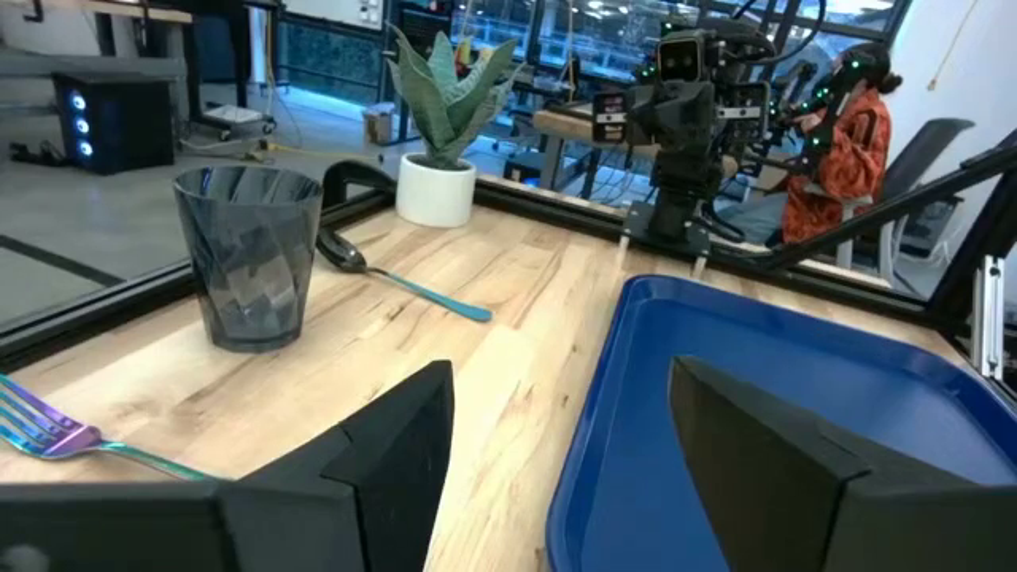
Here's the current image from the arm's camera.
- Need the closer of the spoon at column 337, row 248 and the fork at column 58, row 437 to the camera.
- the fork
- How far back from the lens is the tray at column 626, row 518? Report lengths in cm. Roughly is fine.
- about 29 centimeters
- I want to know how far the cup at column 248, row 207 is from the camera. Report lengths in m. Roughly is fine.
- about 0.32 meters
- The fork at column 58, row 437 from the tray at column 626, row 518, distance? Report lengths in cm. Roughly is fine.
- about 31 centimeters
